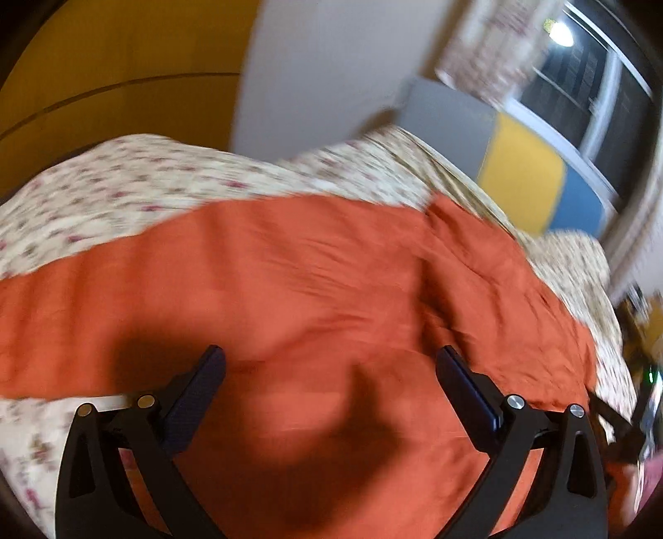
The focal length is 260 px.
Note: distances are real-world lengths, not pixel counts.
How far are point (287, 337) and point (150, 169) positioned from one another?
38.3cm

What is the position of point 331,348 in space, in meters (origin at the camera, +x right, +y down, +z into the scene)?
(0.000, 0.043, 0.154)

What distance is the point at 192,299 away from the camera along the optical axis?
0.454 feet

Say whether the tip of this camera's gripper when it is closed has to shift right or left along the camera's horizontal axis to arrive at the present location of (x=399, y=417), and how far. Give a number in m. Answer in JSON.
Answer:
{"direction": "right", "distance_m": 0.039}

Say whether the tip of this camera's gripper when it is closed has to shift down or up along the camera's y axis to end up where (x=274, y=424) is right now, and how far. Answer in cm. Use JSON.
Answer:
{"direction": "down", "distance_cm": 4.1}

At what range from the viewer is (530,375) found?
185mm

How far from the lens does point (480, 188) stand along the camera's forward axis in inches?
29.92

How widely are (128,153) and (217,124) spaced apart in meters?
1.047

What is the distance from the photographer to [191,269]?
152 mm

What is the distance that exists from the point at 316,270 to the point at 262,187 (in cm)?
20.1

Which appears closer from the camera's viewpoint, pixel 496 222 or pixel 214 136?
pixel 496 222

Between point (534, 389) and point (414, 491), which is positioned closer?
point (414, 491)

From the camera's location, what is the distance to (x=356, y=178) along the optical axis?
0.514 metres

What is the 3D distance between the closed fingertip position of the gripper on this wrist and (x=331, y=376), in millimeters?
24

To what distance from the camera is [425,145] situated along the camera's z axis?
2.549 feet

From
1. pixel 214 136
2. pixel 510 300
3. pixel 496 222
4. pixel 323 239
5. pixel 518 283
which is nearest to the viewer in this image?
pixel 323 239

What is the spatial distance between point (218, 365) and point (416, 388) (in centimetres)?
11.4

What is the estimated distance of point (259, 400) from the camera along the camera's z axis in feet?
0.397

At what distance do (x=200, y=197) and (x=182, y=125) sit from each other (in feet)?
3.419

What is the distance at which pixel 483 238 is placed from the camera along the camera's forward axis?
286 mm

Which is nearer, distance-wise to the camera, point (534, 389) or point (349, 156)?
point (534, 389)

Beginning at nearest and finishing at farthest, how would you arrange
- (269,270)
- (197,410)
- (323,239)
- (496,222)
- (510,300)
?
(197,410) → (269,270) → (323,239) → (510,300) → (496,222)

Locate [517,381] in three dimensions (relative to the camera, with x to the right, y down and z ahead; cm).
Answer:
(16.7, 9.3, 17.1)

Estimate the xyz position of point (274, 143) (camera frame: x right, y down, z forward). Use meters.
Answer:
(-0.335, -0.780, 1.319)

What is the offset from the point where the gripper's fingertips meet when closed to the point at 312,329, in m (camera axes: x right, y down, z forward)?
(-0.012, -0.002, 0.029)

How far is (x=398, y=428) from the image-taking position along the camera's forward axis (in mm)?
123

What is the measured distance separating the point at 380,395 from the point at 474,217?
0.967 ft
